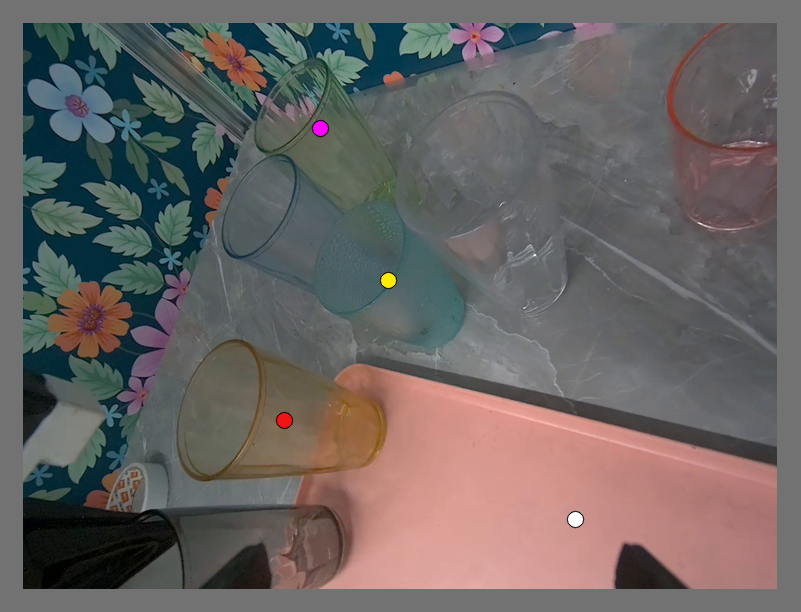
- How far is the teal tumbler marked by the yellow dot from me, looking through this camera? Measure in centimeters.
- approximately 23.6 centimeters
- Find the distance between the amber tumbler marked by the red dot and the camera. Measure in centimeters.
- approximately 23.6 centimeters
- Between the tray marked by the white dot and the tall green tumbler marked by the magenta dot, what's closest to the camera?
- the tray
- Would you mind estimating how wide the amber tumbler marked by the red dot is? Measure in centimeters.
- approximately 7.6 centimeters
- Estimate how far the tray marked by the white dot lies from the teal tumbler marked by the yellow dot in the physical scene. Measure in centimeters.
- approximately 19.1 centimeters
